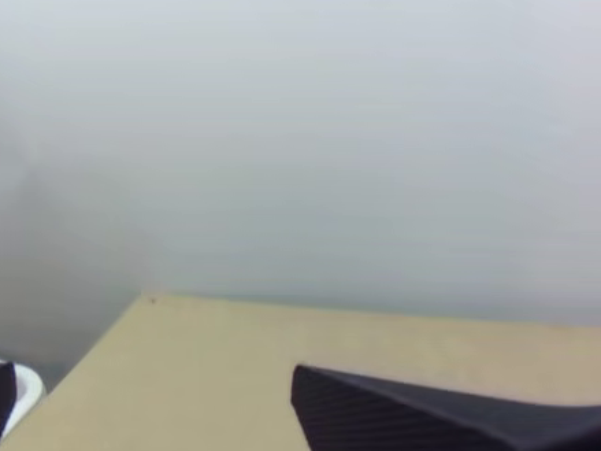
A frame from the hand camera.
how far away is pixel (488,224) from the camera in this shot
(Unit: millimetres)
606 mm.
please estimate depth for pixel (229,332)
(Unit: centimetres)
I'd say 53.5 cm.
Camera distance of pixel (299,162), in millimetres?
Estimated at 583 mm.
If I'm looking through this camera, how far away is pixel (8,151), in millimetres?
572 mm.
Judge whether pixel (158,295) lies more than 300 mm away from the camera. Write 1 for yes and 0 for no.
1
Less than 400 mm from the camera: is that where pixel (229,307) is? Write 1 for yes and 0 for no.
0
